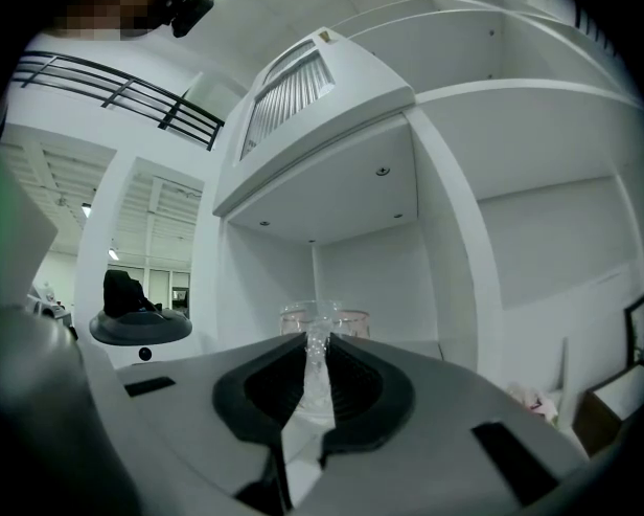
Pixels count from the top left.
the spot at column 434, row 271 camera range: 21.0 cm
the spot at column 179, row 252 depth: 322.5 cm
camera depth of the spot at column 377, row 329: 29.6 cm
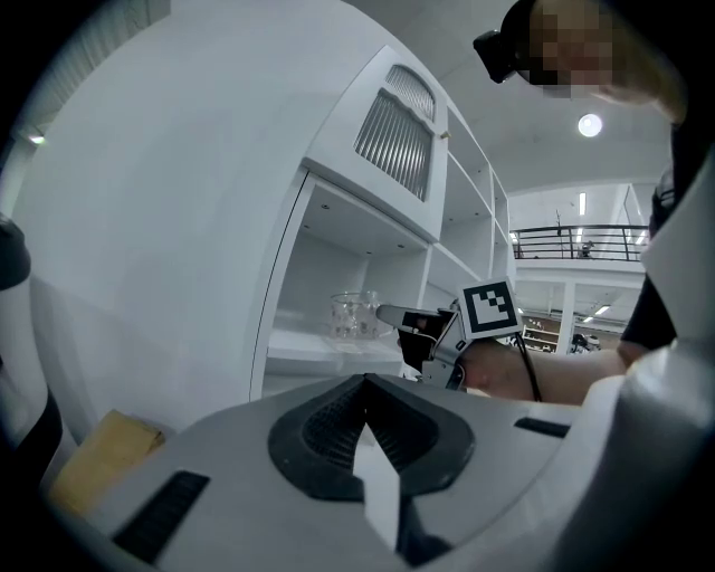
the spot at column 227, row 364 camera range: 16.9 cm
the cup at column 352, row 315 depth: 27.6 cm
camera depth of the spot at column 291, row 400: 7.1 cm
